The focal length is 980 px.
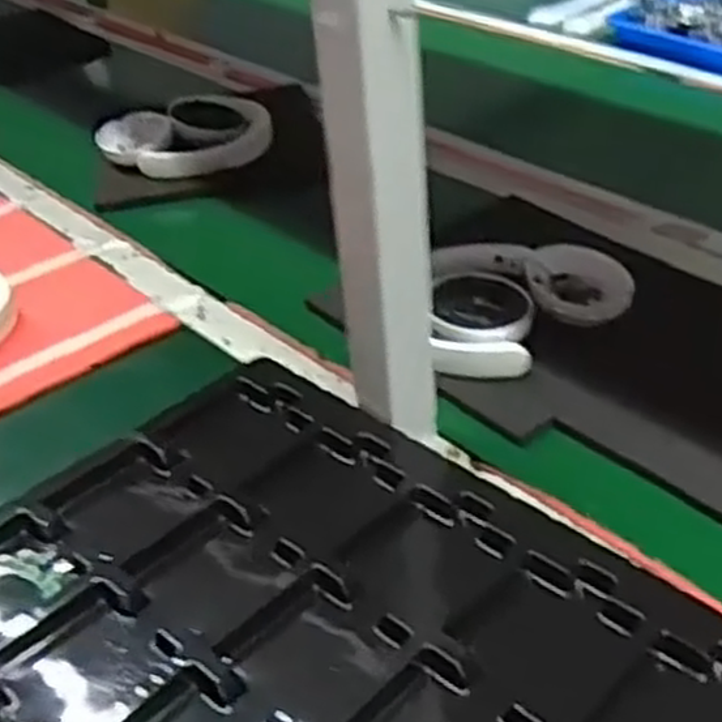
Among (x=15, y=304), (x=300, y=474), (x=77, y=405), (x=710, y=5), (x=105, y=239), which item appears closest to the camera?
(x=300, y=474)

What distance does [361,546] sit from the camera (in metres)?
0.59

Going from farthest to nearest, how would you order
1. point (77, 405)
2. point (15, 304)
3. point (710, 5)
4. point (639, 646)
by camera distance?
point (710, 5) > point (15, 304) > point (77, 405) > point (639, 646)

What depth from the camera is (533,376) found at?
28.77 inches

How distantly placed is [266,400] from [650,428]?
27.2cm

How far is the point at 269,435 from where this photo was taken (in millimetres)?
695

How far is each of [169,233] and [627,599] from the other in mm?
709

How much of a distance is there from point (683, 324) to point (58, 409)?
49.8 centimetres

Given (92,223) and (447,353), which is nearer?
(447,353)

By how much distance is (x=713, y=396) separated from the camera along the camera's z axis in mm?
778

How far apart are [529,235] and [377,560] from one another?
0.44m

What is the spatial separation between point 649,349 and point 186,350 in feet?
1.23

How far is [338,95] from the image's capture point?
55.2 centimetres

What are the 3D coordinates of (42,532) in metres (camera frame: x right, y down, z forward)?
(-0.199, 0.107, 0.624)

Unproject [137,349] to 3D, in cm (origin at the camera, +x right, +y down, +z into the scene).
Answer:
(-18.4, -1.0, 82.4)

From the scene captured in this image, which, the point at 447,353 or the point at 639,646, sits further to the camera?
the point at 447,353

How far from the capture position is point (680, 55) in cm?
126.3

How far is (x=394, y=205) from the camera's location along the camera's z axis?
0.58 meters

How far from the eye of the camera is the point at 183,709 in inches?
19.91

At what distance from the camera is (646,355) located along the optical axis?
30.49 inches

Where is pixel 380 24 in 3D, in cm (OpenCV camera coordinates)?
(1.1, -17.8, 52.3)

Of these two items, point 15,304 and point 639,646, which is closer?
point 639,646

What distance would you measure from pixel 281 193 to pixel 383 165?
58.4cm
